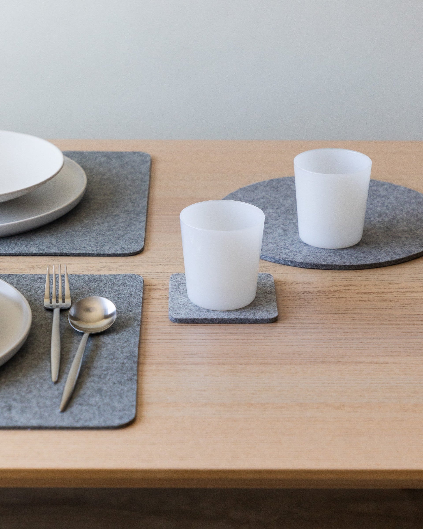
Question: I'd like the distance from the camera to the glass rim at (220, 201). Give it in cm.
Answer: Its depth is about 75.3 centimetres.

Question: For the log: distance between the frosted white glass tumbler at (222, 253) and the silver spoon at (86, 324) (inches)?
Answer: Just about 5.2 inches.

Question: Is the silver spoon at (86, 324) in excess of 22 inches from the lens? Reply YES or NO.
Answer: YES

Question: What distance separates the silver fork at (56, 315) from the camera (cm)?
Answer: It's 70.9 centimetres away.

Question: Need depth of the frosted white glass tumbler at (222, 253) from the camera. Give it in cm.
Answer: Maybe 70.0 centimetres.

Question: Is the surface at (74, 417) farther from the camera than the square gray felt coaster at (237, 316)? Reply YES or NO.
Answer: NO

